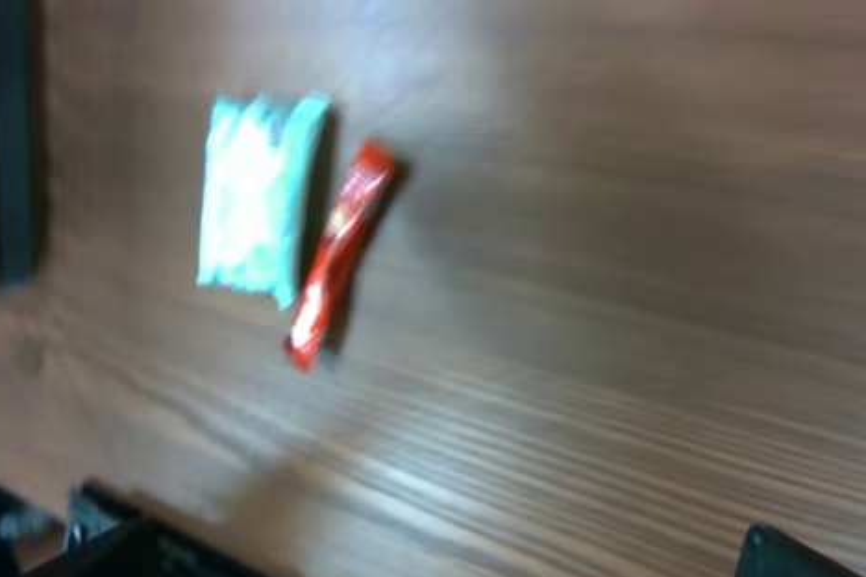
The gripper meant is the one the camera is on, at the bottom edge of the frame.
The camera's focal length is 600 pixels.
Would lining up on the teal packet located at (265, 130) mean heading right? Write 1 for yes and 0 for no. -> 0
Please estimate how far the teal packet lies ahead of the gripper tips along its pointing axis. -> around 31.7 centimeters
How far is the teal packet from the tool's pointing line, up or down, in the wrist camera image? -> up: 3.1 centimeters
